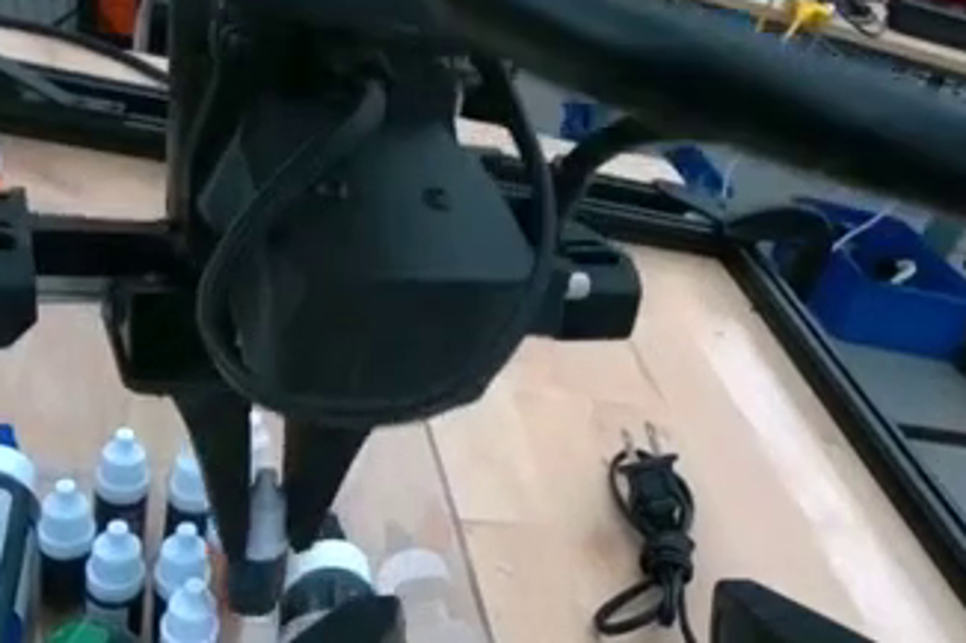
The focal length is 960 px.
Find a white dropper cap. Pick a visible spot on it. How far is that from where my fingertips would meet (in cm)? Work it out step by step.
Where the fingertips would meet: at (561, 621), depth ~ 10.9 cm
White dropper cap: at (114, 576), depth ~ 30.5 cm
Forward = object depth - fingertip depth = 30.5 - 10.9 = 19.6 cm
Right of the fingertips ~ -12.3 cm
Down from the fingertips ~ 1.9 cm
Total distance = sqrt(forward**2 + right**2 + down**2) = sqrt(19.6**2 + (-12.3)**2 + 1.9**2) = 23.2 cm
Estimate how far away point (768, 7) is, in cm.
209.5
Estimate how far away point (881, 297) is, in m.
2.571
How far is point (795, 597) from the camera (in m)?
0.429
